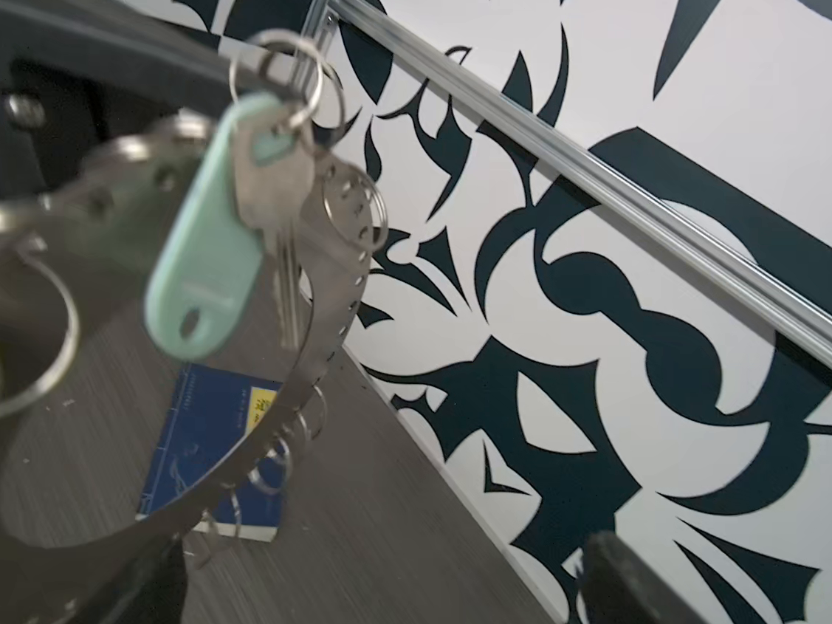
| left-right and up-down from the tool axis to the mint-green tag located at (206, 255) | Left 32 mm, up 49 mm. |
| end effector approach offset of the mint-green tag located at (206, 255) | 23 mm. |
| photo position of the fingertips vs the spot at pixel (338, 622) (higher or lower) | Higher. |
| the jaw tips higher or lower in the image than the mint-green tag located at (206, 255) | Lower. |
